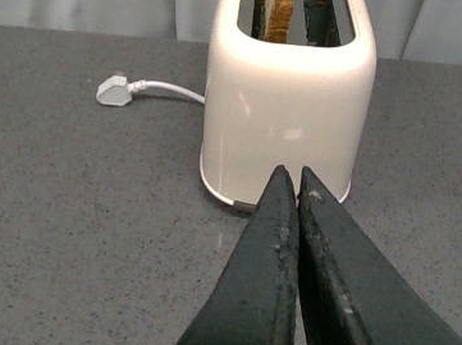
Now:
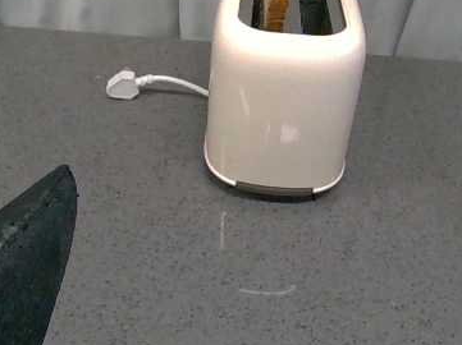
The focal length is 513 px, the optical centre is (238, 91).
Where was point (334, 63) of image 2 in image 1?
[342, 78]
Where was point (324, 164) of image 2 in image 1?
[329, 184]
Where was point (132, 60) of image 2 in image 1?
[125, 63]
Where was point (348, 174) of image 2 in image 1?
[354, 191]
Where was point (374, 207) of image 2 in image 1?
[381, 228]
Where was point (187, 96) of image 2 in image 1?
[183, 103]
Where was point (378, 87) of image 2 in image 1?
[384, 93]
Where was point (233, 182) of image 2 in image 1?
[231, 201]
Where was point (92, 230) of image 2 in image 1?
[78, 254]
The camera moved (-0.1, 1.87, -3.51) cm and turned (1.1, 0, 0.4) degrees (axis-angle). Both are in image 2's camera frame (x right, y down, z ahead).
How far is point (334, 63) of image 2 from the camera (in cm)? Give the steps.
Same point in image 1: (342, 78)
Lens distortion: small
Without the rotation = (342, 78) rotated by (-1.1, 0, -0.4) degrees = (342, 87)
Parallax in y = 87 - 63 = 24 px
Pixels from centre = 87 - 91 = -4 px
Depth = (focal length · move down - pixels from centre · move ahead) / parallax = (513 · 1.87 - (-4) · (-3.51)) / 24 = (959.31 - 14.04) / 24 = 945.27 / 24 = 39.4 cm
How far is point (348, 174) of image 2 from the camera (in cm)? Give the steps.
Same point in image 1: (354, 191)
Lens distortion: small
Without the rotation = (354, 191) rotated by (-1.1, 0, -0.4) degrees = (355, 200)
Parallax in y = 200 - 174 = 26 px
Pixels from centre = 200 - 91 = 109 px
Depth = (focal length · move down - pixels from centre · move ahead) / parallax = (513 · 1.87 - 109 · (-3.51)) / 26 = (959.31 - (-382.59)) / 26 = 1341.9 / 26 = 51.6 cm
